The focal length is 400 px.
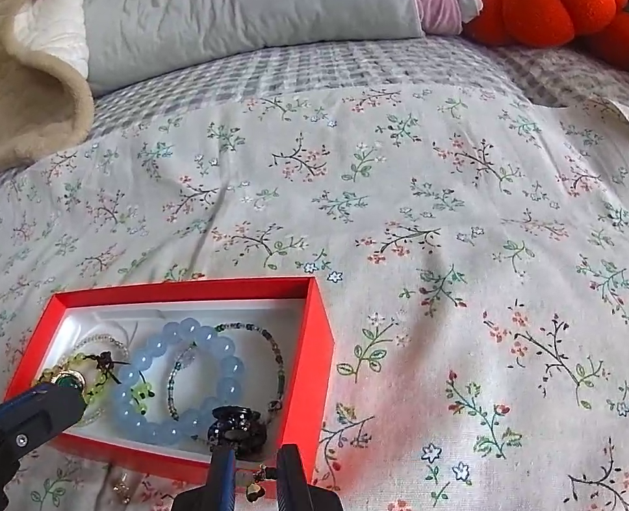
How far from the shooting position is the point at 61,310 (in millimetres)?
226

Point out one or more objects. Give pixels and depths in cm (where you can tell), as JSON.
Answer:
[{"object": "orange plush", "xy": [554, 2]}, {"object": "red box", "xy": [314, 353], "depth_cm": 17.5}, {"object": "small gold earring", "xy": [255, 487]}, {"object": "blue bead bracelet", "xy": [158, 411]}, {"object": "dark charm", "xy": [239, 421], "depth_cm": 14.5}]

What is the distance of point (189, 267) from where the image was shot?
11.35 inches

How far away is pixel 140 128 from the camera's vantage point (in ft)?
1.391

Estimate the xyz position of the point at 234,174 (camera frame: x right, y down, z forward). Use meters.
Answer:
(-0.076, -0.082, 0.386)

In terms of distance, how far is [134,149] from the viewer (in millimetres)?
415

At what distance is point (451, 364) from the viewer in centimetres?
19.9

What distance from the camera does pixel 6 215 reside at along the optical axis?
450mm

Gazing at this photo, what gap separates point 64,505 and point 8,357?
161mm

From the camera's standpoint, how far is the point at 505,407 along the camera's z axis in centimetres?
17.9

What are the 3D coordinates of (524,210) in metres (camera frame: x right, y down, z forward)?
(0.174, -0.046, 0.302)

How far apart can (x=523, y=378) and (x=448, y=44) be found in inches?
22.87

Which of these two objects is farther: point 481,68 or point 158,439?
point 481,68

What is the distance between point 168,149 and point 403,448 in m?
0.367

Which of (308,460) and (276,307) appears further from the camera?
(276,307)

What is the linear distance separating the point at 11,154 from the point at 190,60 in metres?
0.334

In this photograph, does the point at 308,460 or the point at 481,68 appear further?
the point at 481,68

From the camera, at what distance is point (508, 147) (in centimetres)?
33.8
